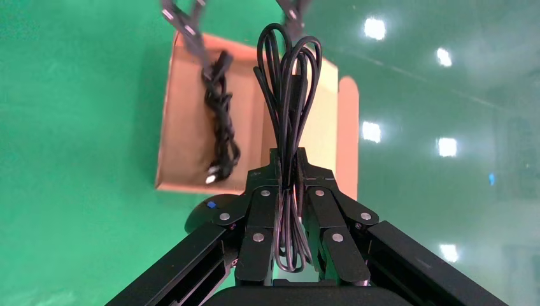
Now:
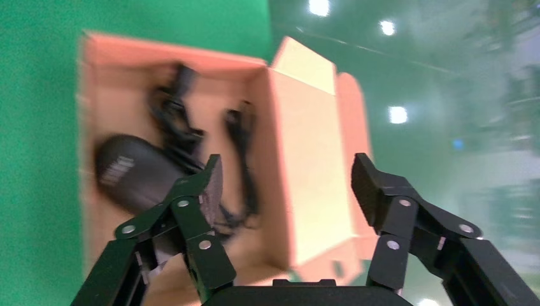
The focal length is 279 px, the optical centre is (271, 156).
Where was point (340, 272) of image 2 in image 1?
hidden
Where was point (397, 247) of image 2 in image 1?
on the gripper
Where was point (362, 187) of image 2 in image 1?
on the gripper
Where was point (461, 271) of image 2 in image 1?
on the gripper
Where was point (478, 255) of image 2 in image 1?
on the gripper
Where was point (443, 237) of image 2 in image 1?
on the gripper
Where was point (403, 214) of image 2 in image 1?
on the gripper
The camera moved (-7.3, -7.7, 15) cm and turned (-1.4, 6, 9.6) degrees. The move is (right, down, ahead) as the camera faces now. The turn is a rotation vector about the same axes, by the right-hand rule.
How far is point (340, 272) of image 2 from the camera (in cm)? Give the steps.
In image 1: hidden, so can't triangulate
Depth by eye ≈ 37.0 cm
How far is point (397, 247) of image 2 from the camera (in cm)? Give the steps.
In image 1: it moves with the camera, so can't triangulate
Depth by eye ≈ 8.8 cm
